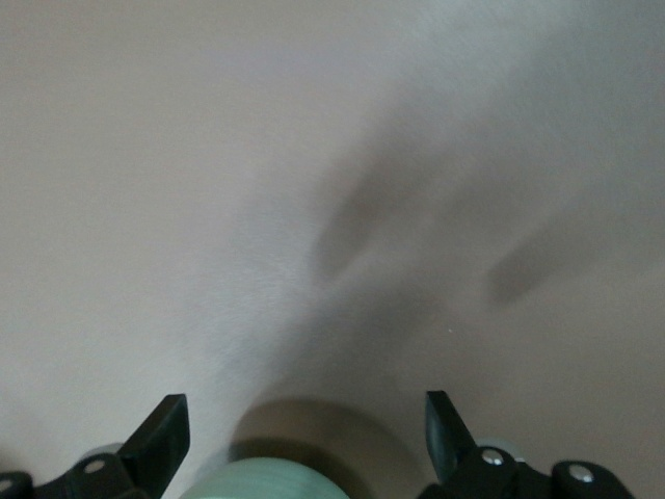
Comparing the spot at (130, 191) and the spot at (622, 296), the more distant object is the spot at (130, 191).
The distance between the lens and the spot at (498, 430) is 21.3 centimetres.
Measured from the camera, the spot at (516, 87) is 16.2 centimetres away.
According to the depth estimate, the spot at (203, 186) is 20.6 centimetres from the camera.
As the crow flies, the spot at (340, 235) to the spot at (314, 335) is 5.9 centimetres.
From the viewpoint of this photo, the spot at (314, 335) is 22.0 centimetres away.
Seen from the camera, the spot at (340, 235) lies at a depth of 19.8 centimetres.
